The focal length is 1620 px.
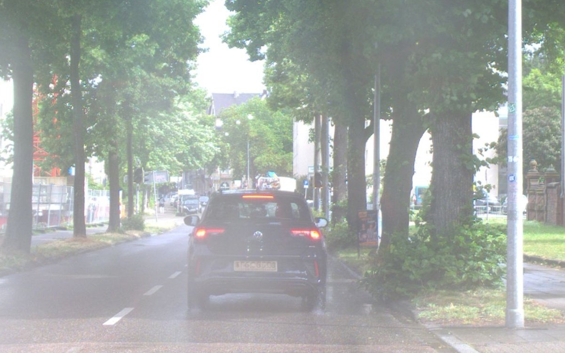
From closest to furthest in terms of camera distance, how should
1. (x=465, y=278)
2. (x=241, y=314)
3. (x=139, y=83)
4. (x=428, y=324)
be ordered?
(x=428, y=324)
(x=241, y=314)
(x=465, y=278)
(x=139, y=83)

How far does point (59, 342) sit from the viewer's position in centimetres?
1545

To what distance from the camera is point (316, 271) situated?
1965 centimetres

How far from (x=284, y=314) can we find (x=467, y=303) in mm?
2261

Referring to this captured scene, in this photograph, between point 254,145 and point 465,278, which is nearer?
point 254,145

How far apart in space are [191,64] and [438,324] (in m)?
47.7

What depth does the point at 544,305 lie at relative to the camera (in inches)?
792

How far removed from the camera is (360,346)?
64.1ft

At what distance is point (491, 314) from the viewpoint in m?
18.6

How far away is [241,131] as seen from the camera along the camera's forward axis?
1983 centimetres

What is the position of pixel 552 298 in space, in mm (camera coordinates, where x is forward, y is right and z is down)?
(21296, 3544, 1600)

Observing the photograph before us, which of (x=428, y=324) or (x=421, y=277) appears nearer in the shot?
(x=428, y=324)

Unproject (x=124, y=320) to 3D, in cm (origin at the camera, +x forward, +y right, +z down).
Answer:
(1831, -179, 162)

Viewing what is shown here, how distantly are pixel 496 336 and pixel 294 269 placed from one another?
143 inches

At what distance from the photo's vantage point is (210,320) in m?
19.3

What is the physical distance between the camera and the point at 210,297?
19.7m

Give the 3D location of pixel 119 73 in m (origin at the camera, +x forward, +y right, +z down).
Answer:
(61.78, -6.21, -3.90)

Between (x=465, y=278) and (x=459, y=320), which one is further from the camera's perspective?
(x=465, y=278)

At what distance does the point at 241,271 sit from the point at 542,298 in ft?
13.3

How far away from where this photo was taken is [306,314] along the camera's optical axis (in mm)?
19655

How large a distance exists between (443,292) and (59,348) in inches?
307

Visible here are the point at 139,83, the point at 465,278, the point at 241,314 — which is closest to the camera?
the point at 241,314

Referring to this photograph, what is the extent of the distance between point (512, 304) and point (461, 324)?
185 cm
